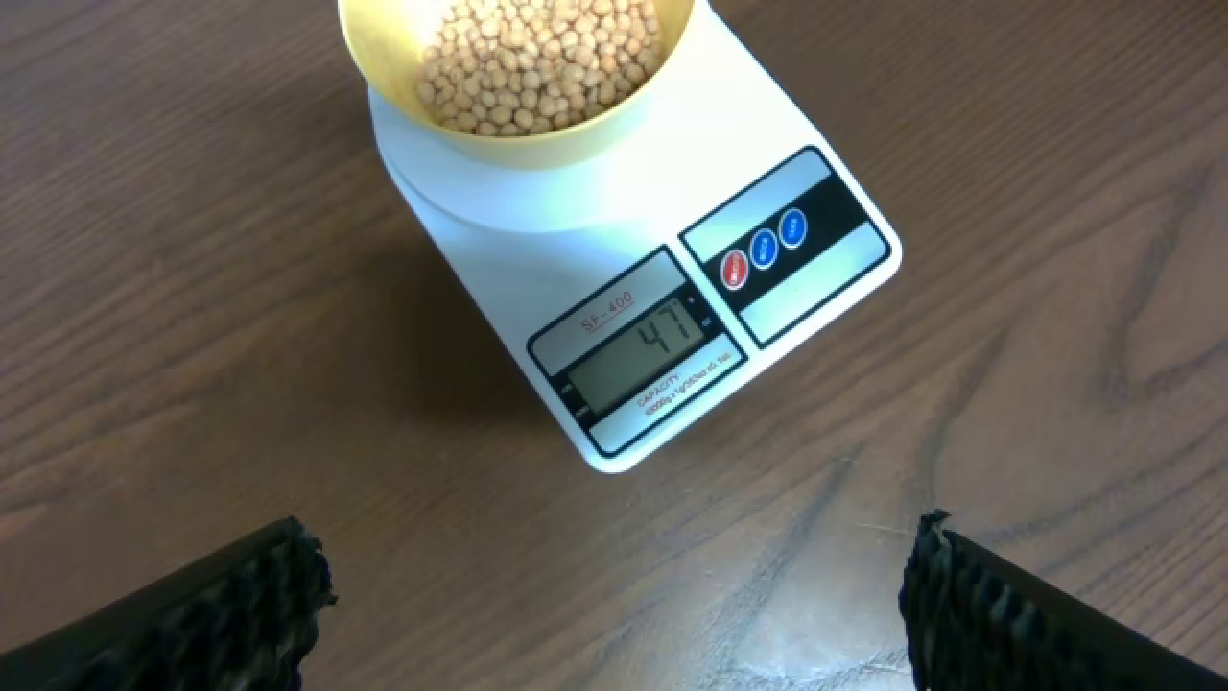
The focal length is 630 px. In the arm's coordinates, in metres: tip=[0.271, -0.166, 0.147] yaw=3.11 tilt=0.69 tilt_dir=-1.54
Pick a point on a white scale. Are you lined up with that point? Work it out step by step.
White scale: pixel (659, 260)
Going straight down, the gripper lands at: (635, 523)
Error right in the image ≈ 0.010 m
Error up in the image ≈ 0.099 m
Image right, in the arm's axes = (cos(yaw), sin(yaw)) = (cos(3.11), sin(3.11)) = (-1.000, 0.032)
Image up, in the arm's axes = (-sin(yaw), cos(yaw)) = (-0.032, -1.000)
Move = error right * image right + error up * image up = 0.010 * (-1.000, 0.032) + 0.099 * (-0.032, -1.000) = (-0.013, -0.099) m
Target = tip + move = (0.271, -0.166) + (-0.013, -0.099) = (0.258, -0.265) m
Length of the move = sqrt((-0.013)^2 + (-0.099)^2) = 0.100 m
Lined up (within 0.02 m)? 0.100 >= 0.02, so no
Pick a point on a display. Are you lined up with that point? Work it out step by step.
Display: pixel (662, 336)
Going straight down, the gripper lands at: (635, 523)
Error right in the image ≈ 0.011 m
Error up in the image ≈ 0.069 m
Image right, in the arm's axes = (cos(yaw), sin(yaw)) = (cos(3.11), sin(3.11)) = (-1.000, 0.032)
Image up, in the arm's axes = (-sin(yaw), cos(yaw)) = (-0.032, -1.000)
Move = error right * image right + error up * image up = 0.011 * (-1.000, 0.032) + 0.069 * (-0.032, -1.000) = (-0.013, -0.069) m
Target = tip + move = (0.271, -0.166) + (-0.013, -0.069) = (0.258, -0.235) m
Length of the move = sqrt((-0.013)^2 + (-0.069)^2) = 0.070 m
Lined up (within 0.02 m)? 0.070 >= 0.02, so no
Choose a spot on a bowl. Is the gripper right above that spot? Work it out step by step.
Bowl: pixel (390, 27)
Going straight down, the gripper lands at: (635, 523)
Error right in the image ≈ -0.083 m
Error up in the image ≈ 0.165 m
Image right, in the arm's axes = (cos(yaw), sin(yaw)) = (cos(3.11), sin(3.11)) = (-1.000, 0.032)
Image up, in the arm's axes = (-sin(yaw), cos(yaw)) = (-0.032, -1.000)
Move = error right * image right + error up * image up = -0.083 * (-1.000, 0.032) + 0.165 * (-0.032, -1.000) = (0.078, -0.168) m
Target = tip + move = (0.271, -0.166) + (0.078, -0.168) = (0.349, -0.334) m
Length of the move = sqrt(0.078^2 + (-0.168)^2) = 0.185 m
Lined up (within 0.02 m)? 0.185 >= 0.02, so no
